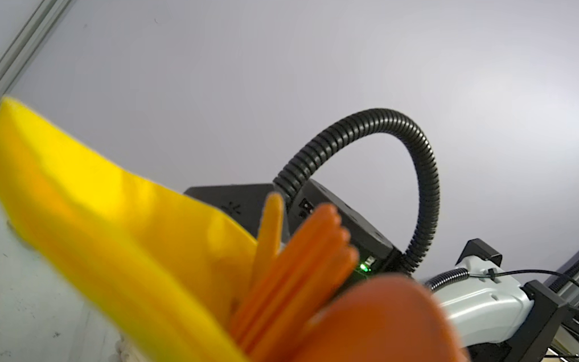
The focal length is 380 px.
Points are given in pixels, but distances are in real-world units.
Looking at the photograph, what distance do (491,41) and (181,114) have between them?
565 mm

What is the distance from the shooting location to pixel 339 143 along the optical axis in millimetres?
163

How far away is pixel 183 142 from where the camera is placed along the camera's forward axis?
72.2cm

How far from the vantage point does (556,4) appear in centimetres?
71.3

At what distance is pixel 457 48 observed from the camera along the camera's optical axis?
0.718 meters

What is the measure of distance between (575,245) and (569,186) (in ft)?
0.321

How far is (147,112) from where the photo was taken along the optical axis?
0.718 m

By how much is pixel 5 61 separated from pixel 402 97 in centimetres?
74.7

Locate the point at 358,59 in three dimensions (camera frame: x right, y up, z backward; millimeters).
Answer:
(119, 204, -718)

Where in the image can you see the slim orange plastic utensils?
[293,289]

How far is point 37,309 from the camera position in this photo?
1.561 feet

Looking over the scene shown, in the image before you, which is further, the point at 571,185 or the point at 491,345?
the point at 571,185

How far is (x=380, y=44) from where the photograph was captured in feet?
2.351

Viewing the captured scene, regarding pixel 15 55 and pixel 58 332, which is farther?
pixel 15 55

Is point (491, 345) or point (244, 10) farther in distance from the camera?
point (244, 10)

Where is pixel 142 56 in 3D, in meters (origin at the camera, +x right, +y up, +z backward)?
(-0.284, 0.222, -0.712)

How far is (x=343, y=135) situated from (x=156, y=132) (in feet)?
2.060

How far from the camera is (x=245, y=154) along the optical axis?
72.5 cm
